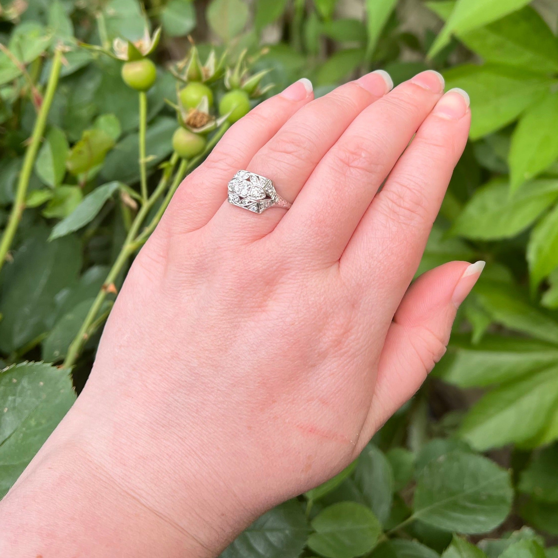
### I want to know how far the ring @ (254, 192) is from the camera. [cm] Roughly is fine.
22 cm

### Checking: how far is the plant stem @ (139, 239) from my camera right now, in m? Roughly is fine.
0.26 m

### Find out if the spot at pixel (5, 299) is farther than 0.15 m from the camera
yes

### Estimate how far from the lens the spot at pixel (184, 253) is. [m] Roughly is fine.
0.23 m

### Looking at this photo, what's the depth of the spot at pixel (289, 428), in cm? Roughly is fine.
22 cm

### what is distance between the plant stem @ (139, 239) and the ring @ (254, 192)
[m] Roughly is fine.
0.06 m

